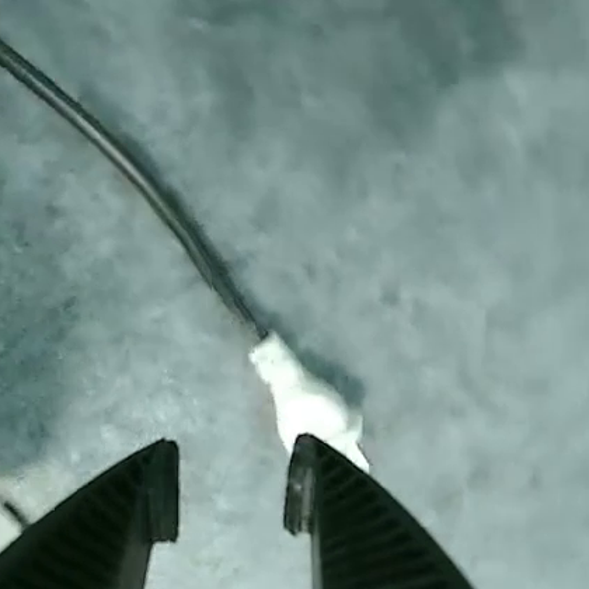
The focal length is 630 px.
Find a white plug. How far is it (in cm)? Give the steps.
Pixel: (307, 400)
Edge pixels: (282, 441), (332, 387)
Apparent size = sqrt((332 - 282)^2 + (441 - 387)^2) = 74 px
Actual size ≈ 2.3 cm
Distance from the camera = focal length * actual size / apparent size = 630 * 2.3 / 74 = 19.6 cm
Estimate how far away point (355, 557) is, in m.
0.09
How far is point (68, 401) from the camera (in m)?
0.20
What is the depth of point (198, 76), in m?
0.15
